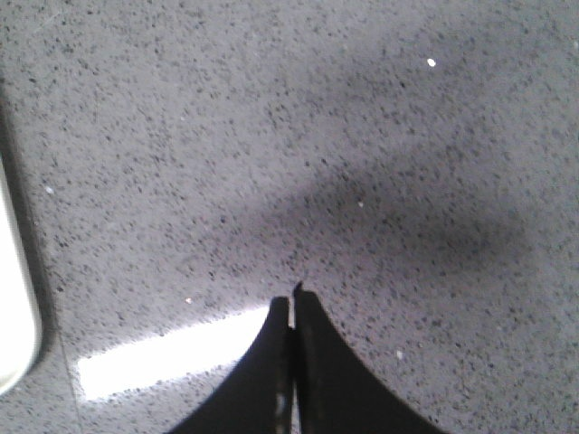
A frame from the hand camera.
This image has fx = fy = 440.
Operator: What's the depth to point (152, 47) (cm)? Return JSON.
Robot: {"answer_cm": 25.0}
Operator: Please report the distance between the lens and point (564, 86). (Unit: cm) Return JSON.
Robot: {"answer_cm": 24.0}
Operator: Find the depth of point (160, 403). (Unit: cm) Return JSON.
Robot: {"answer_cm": 24.2}
Operator: In three-dimensional space, how far apart are point (152, 47) and point (516, 381) (cm)? Return JSON.
Robot: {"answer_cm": 26.5}
Operator: what depth is point (567, 261) at
(Unit: cm) Return JSON.
Robot: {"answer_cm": 23.6}
